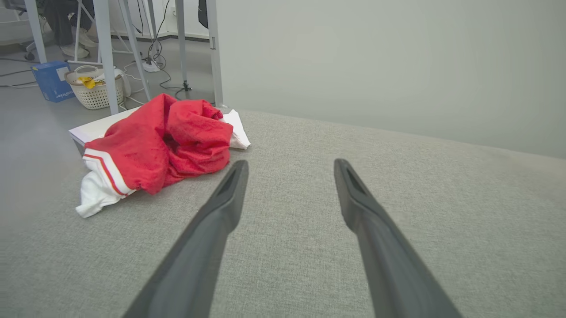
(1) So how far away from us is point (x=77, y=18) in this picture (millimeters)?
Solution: 1474 mm
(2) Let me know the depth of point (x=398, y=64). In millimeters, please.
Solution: 526 mm
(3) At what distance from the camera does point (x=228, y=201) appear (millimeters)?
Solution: 82 mm
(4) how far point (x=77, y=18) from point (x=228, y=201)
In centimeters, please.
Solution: 225.5 cm
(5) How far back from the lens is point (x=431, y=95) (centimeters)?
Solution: 54.8 cm
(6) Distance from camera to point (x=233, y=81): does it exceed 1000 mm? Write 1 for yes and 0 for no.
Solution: 0
